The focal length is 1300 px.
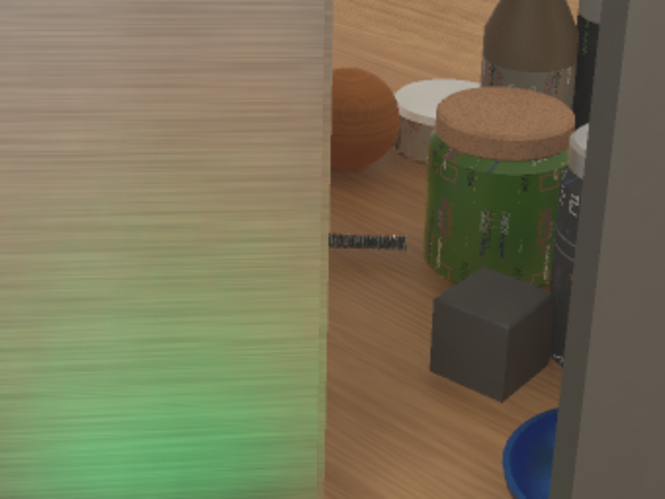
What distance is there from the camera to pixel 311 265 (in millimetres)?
437

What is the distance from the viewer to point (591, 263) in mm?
288

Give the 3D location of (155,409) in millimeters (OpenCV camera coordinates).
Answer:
(-61, 55, 458)

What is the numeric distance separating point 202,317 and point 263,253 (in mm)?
31

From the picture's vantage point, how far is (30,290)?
432 mm

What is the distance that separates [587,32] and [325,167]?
389mm

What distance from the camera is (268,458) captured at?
0.472m

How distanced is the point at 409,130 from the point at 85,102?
1.542ft

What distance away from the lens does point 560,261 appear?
619 mm

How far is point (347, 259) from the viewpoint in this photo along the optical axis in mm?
745

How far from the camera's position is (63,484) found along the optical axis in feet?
1.540

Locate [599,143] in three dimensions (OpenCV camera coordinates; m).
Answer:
(0.058, -0.023, 0.276)

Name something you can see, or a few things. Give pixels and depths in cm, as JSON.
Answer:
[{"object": "ball", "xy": [360, 118], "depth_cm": 81.3}, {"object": "block", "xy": [491, 333], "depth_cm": 60.6}, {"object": "jar", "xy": [495, 182], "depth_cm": 67.4}]

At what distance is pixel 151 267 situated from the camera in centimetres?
43.2
